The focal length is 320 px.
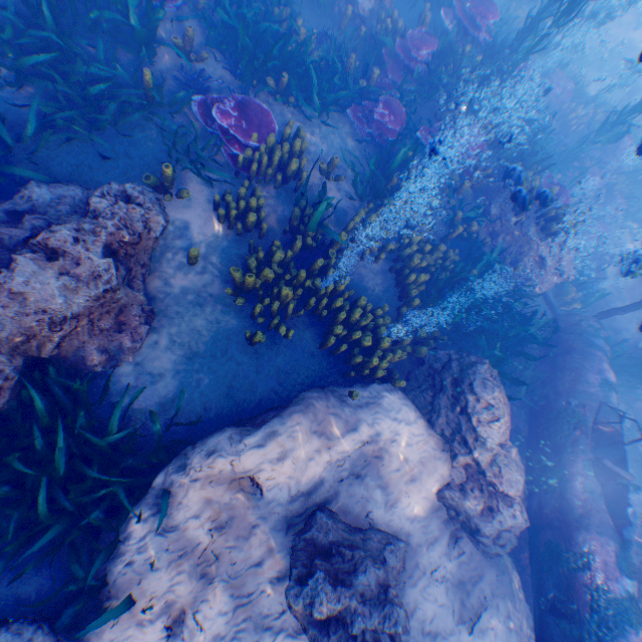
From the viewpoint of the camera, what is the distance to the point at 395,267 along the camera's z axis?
22.0 ft

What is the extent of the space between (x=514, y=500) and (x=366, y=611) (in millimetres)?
2998

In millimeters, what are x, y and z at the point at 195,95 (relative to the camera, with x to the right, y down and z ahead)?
(-2450, -4382, 6246)

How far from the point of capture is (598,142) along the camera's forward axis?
1016cm

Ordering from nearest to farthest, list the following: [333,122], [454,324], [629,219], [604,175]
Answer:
[454,324] → [333,122] → [604,175] → [629,219]

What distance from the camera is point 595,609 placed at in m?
4.21

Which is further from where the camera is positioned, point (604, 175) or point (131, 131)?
point (604, 175)

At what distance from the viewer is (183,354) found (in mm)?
4777

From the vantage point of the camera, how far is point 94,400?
13.5 ft

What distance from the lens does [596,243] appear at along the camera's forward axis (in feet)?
41.7

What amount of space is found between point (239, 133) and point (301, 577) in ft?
21.5

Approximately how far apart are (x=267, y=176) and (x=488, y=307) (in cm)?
562

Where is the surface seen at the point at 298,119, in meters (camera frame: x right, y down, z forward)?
(-0.51, -4.51, 7.20)

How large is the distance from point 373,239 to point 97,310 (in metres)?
5.24

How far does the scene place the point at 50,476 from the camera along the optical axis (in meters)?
3.41

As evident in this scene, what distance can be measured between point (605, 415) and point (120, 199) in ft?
28.6

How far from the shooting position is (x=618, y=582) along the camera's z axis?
14.2ft

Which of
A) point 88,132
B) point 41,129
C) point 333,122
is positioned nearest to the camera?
point 41,129

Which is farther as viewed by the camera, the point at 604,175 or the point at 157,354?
the point at 604,175

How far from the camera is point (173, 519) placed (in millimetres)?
3740

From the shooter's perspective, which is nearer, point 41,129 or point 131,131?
point 41,129

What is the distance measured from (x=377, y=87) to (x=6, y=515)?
10406mm

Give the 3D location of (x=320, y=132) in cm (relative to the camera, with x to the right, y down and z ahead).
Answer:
(-1, -431, 736)
